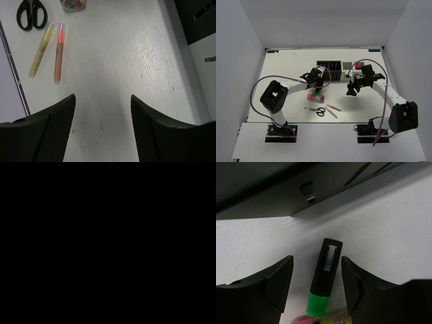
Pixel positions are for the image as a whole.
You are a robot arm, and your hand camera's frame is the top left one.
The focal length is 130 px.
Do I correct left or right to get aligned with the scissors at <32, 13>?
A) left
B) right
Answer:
A)
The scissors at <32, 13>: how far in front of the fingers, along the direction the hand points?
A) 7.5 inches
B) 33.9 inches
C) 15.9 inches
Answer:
A)
